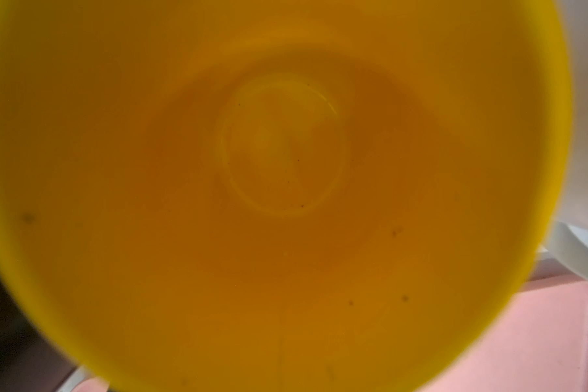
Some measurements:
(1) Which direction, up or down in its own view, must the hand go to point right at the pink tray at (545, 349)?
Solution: Down.
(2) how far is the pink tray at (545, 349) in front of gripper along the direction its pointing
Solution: About 3.4 cm.
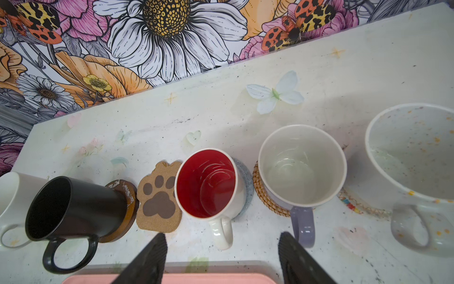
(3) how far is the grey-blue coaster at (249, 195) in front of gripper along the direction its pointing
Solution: About 13.4 cm.
